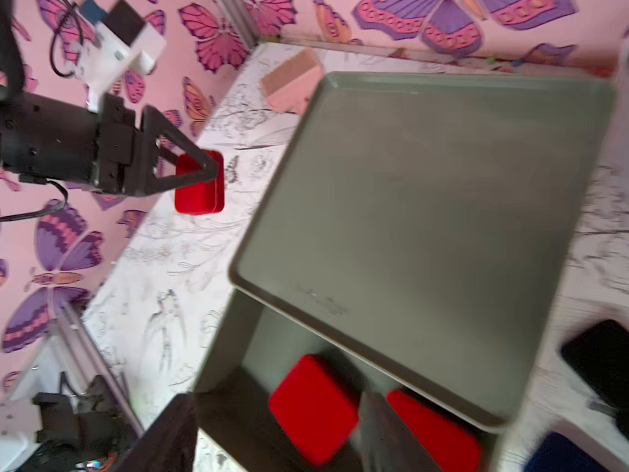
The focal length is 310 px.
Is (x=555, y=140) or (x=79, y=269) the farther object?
(x=79, y=269)

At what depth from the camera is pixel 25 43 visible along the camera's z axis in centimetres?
44.5

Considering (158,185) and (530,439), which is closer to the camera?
(158,185)

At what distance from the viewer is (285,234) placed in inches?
9.89

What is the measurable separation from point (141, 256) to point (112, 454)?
32.7 centimetres

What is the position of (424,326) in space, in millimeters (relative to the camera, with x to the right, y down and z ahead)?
(64, 50, 195)

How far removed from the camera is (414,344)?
0.193 m

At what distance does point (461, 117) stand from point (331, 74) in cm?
11.8

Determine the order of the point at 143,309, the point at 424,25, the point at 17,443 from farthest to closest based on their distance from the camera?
the point at 143,309, the point at 424,25, the point at 17,443

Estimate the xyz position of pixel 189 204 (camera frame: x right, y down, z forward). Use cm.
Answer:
(-11.8, -2.8, 27.9)

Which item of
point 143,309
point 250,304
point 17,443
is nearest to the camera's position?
point 250,304

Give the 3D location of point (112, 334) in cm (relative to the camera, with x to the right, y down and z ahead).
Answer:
(-40.2, 18.2, 57.0)

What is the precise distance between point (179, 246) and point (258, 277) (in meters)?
0.405

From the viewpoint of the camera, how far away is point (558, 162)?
0.660 ft

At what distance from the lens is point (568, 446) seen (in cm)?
30.1

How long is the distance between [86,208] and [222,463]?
1.765ft

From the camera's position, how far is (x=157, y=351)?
51.7 cm

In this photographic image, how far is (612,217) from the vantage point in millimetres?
366

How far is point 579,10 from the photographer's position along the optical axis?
41.7 cm

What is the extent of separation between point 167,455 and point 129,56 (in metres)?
0.273

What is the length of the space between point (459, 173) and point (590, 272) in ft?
0.792

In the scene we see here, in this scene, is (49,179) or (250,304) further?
(250,304)

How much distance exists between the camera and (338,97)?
0.279 m
